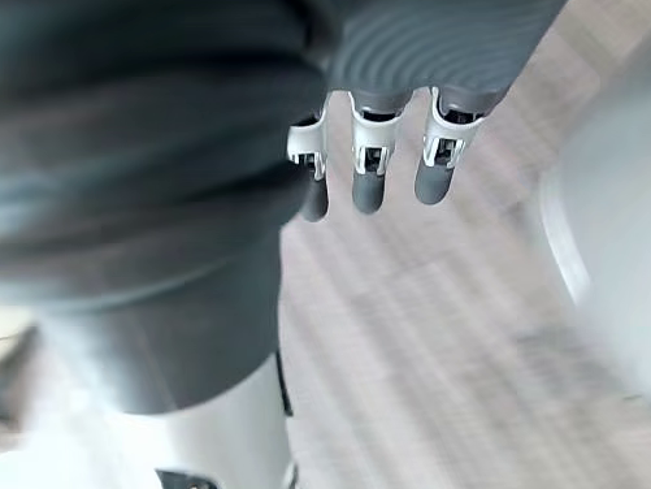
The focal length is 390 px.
camera depth of point column 117, row 410	6.4 centimeters
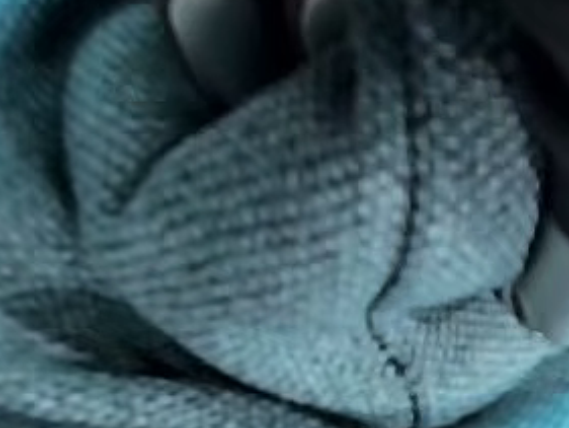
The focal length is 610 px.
camera depth of point column 363, row 1	7.1 centimeters
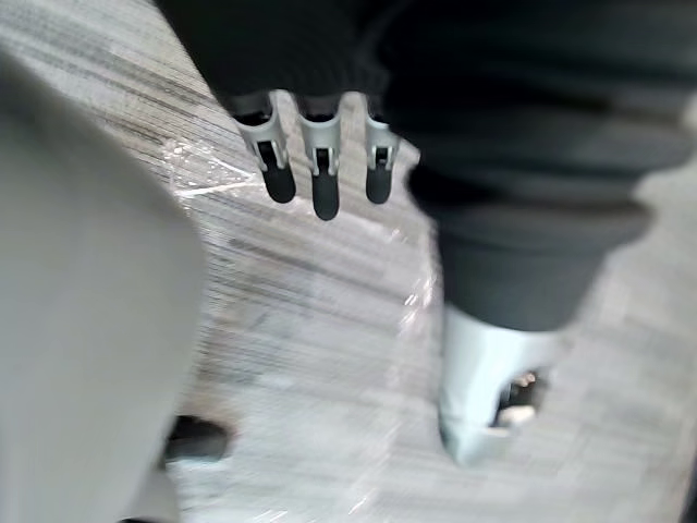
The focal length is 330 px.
camera depth of point column 393, row 498	68.1 centimeters
